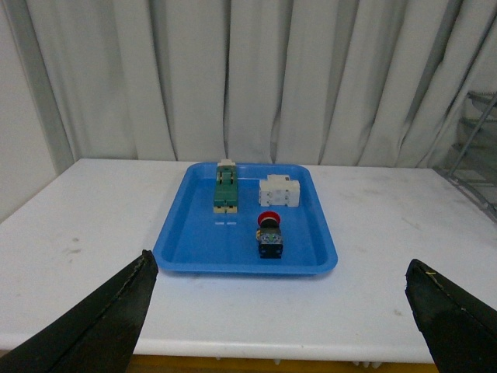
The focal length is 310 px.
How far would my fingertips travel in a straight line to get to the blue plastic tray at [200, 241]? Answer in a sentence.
The blue plastic tray is located 16.7 inches from the end effector's fingertips.

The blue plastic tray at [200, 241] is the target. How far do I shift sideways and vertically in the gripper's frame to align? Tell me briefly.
Move 3.4 inches to the left and 10.2 inches down.

